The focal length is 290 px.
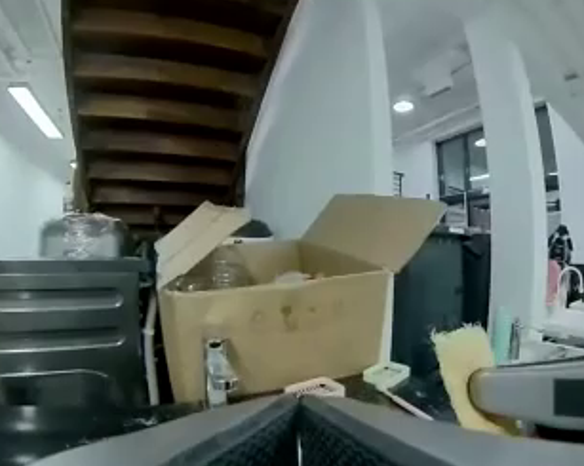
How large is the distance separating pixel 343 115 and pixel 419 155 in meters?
4.514

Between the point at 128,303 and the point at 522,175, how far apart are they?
175.0 centimetres

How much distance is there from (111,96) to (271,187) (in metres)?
1.265

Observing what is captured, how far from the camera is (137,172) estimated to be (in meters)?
2.167

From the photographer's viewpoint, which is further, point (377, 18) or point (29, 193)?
point (29, 193)

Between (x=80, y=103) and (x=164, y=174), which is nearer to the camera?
(x=80, y=103)

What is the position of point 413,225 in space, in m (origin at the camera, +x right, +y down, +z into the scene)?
(0.345, -0.025, 0.780)

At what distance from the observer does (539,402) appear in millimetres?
108

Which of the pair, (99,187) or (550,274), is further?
(99,187)

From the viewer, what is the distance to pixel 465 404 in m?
0.146

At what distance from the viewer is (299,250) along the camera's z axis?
47.32 inches

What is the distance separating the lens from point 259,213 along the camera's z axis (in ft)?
7.121

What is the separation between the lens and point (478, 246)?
5.049 ft

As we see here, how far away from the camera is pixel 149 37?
4.610 feet

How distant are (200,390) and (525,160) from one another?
5.588ft

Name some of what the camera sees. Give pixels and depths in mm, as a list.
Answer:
- black bin (35, 337): 475 mm

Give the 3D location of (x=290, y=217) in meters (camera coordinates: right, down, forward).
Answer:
(-0.011, -0.091, 1.688)

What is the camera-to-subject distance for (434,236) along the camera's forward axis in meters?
1.295
